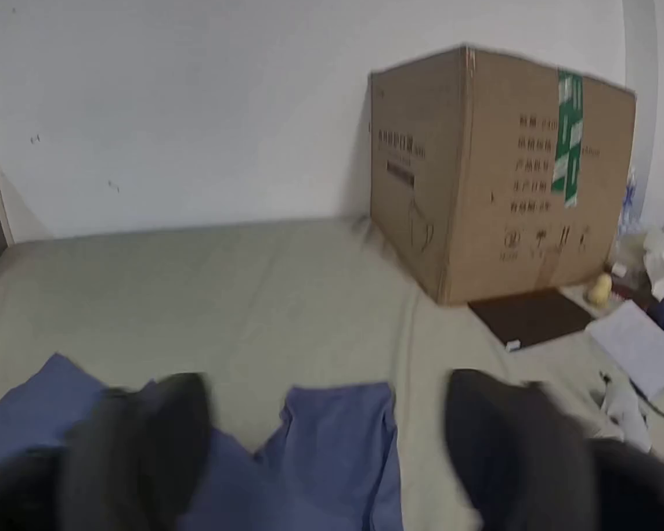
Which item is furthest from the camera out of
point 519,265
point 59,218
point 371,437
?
point 59,218

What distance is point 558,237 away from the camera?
2.067 feet

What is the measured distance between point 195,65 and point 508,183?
3.172ft

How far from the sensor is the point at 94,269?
0.775 meters

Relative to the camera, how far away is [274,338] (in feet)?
1.866

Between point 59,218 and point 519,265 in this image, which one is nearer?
point 519,265

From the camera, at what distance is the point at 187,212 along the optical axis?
1.085 m

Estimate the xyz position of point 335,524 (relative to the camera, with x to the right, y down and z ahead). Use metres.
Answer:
(0.005, 0.270, 0.277)

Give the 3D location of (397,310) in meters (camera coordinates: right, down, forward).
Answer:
(0.129, 0.091, 0.646)

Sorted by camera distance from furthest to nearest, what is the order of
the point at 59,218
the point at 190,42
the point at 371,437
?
the point at 59,218 → the point at 190,42 → the point at 371,437

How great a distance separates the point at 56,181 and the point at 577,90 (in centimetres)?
160.6

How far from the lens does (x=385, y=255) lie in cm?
87.0

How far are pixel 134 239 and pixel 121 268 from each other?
0.233 m

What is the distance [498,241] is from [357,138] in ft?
2.159

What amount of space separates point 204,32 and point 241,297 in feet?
2.771

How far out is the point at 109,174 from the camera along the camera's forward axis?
969 millimetres

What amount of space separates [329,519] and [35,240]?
142.9cm

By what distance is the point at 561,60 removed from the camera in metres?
1.011

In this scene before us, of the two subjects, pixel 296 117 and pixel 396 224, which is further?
pixel 296 117

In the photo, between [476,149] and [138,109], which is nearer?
[476,149]

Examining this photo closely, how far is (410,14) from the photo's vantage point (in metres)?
0.889

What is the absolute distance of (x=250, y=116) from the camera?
38.62 inches

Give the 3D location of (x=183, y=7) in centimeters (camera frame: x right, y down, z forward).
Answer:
(-47.8, -81.7, 76.5)
